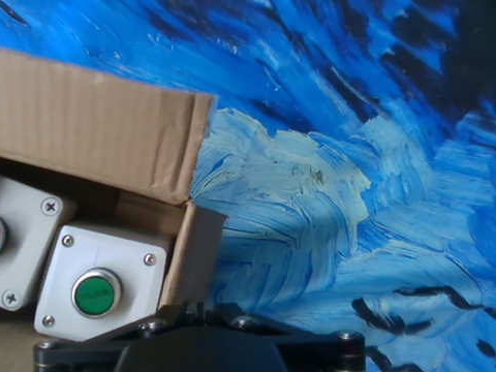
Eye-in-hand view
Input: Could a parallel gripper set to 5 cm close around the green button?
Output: yes
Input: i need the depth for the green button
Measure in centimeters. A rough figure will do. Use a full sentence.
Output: The green button appears at a camera distance of 29 cm.
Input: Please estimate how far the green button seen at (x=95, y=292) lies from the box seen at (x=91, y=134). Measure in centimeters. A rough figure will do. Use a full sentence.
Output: The segment joining the green button seen at (x=95, y=292) and the box seen at (x=91, y=134) has a length of 11 cm.
